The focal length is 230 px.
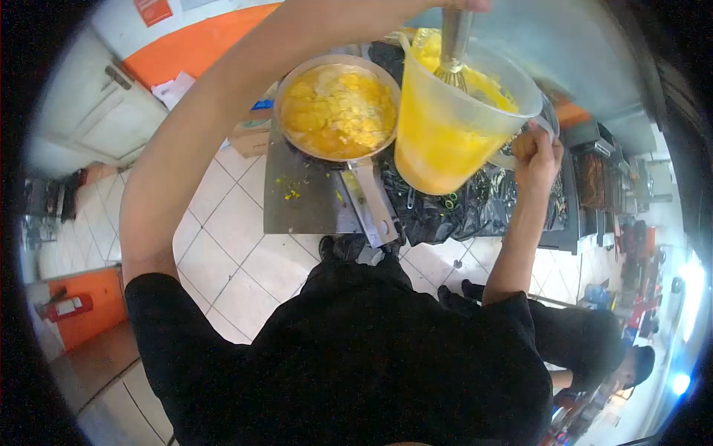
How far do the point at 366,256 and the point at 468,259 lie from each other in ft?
2.899

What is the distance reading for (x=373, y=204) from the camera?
492mm

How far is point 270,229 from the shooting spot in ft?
2.108

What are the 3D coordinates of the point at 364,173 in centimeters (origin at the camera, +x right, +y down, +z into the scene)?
(-0.7, -12.4, 47.9)

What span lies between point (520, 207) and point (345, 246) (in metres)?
1.050

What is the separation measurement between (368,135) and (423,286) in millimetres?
1323

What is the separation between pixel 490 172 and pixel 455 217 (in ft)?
0.857

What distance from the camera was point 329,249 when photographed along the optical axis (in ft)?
4.479

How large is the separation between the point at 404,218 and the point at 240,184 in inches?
45.95

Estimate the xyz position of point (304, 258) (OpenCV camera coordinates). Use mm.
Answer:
(-403, 170, 1415)

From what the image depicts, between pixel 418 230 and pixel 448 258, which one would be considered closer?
pixel 418 230

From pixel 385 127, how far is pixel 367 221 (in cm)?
26.1

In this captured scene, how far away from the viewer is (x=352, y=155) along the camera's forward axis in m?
0.495

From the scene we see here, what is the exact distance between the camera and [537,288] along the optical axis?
169.4cm

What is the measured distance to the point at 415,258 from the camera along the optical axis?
162.0 cm

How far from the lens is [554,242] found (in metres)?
1.000

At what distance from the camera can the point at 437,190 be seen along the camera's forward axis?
1.423 feet

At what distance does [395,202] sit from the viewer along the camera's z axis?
70.8 cm

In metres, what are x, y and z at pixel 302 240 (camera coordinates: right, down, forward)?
(-0.421, 0.054, 1.426)
